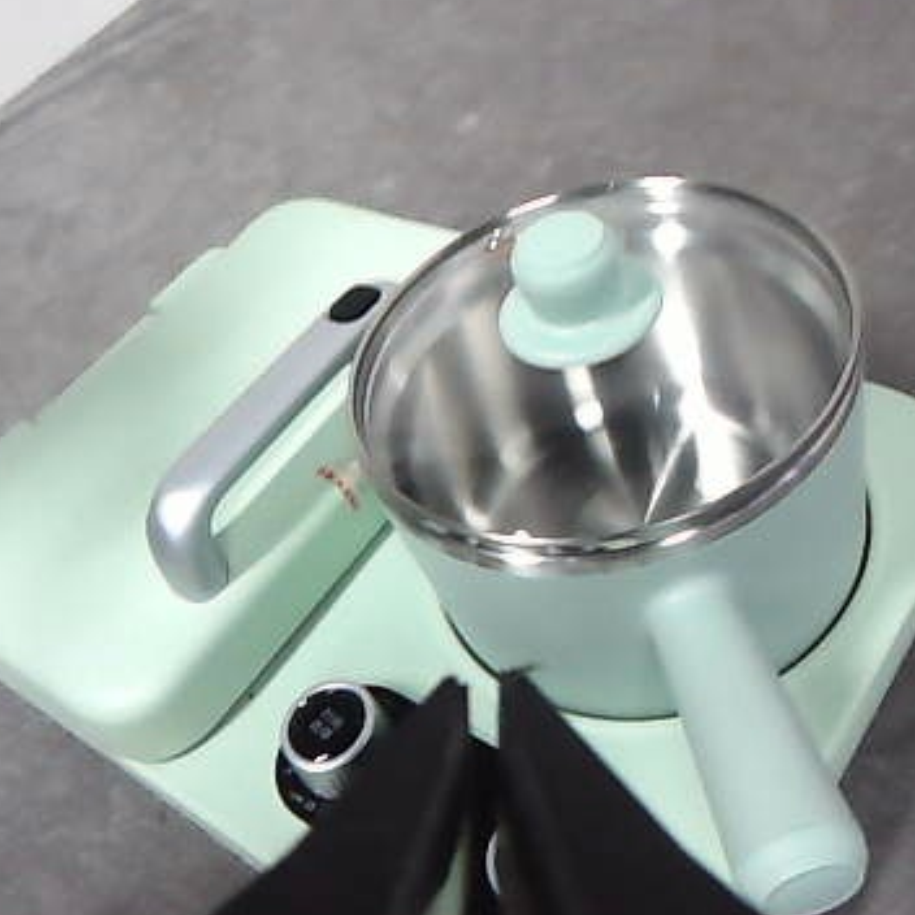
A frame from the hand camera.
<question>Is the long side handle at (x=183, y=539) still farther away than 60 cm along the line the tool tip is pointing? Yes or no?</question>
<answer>no</answer>
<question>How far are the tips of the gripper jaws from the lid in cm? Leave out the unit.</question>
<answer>22.7</answer>
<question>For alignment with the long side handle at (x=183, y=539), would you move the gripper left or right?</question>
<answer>left</answer>
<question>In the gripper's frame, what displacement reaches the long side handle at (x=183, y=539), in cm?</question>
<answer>left 10.0 / down 10.5 / forward 25.2</answer>
